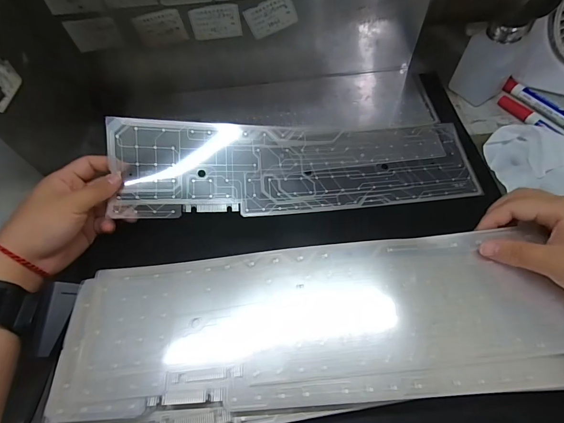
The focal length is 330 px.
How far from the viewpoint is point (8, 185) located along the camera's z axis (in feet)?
1.45

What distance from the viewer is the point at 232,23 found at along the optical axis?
0.42m

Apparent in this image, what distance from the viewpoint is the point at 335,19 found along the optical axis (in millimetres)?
424

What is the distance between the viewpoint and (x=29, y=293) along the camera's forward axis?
0.994 feet

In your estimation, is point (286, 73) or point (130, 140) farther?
point (286, 73)

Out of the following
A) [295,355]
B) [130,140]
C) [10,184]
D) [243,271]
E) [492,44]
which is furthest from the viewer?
[10,184]

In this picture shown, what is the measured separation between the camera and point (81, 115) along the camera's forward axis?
455mm

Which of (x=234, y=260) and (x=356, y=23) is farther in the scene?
(x=356, y=23)

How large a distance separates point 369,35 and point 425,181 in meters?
0.21

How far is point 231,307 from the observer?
0.963 ft

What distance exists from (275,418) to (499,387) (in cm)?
17.4

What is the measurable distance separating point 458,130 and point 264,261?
12.31 inches

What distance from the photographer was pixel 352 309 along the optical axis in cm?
28.0

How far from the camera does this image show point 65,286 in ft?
1.02

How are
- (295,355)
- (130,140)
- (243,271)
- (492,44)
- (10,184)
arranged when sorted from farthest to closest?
(10,184), (492,44), (130,140), (243,271), (295,355)

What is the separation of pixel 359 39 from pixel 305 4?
8.8cm

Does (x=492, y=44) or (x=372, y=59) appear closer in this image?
(x=492, y=44)

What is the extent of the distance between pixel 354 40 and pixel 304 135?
15.5cm

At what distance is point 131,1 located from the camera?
0.39 meters

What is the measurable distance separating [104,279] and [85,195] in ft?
0.28

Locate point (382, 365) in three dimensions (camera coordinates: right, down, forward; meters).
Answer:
(0.079, 0.122, 0.258)

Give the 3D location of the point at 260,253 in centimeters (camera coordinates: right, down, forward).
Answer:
(-2.1, 4.0, 31.3)

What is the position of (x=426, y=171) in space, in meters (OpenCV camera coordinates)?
(0.175, -0.048, 0.399)
